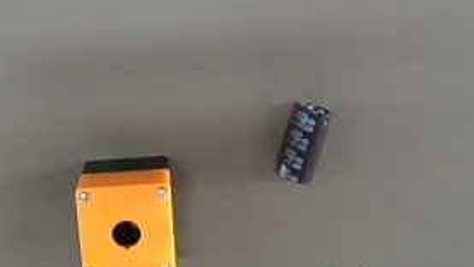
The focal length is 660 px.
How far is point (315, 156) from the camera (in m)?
0.539
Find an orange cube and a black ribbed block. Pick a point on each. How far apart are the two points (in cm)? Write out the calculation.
Orange cube: pixel (125, 225), depth ≈ 52.3 cm
Black ribbed block: pixel (303, 142), depth ≈ 53.9 cm
Difference in the image plane ≈ 15.6 cm
Depth difference = 53.9 − 52.3 = 1.6 cm
Straight-line distance = √(difference in the image plane² + depth difference²) = √(15.6² + 1.6²) = 15.7 cm
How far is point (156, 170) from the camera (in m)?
0.534
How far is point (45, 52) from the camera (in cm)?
53.9
